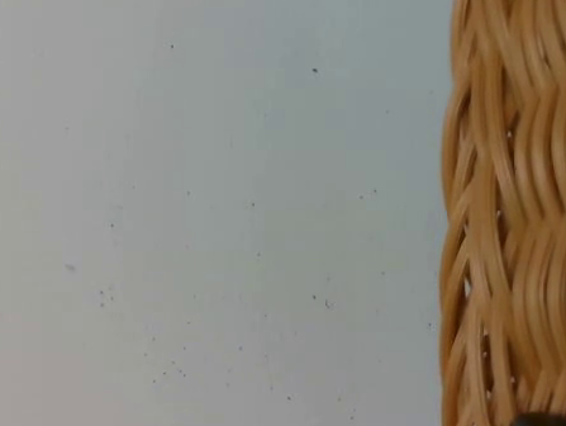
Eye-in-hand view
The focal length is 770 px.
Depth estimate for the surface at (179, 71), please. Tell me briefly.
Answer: Around 0.254 meters.
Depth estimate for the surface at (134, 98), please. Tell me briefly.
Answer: Around 0.257 meters.
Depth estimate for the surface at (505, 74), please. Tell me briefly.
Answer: Around 0.130 meters.
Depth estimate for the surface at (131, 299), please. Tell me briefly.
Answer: Around 0.252 meters.
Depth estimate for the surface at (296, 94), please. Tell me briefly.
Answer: Around 0.250 meters.
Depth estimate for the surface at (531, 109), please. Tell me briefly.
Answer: Around 0.122 meters.
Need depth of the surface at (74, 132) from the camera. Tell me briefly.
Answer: 0.258 meters, roughly.
